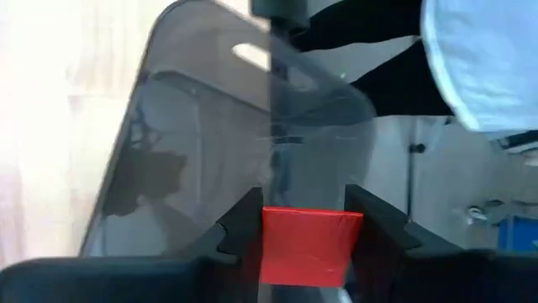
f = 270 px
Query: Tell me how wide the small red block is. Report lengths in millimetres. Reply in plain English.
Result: About 28 millimetres.
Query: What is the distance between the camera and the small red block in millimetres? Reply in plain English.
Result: 86 millimetres.
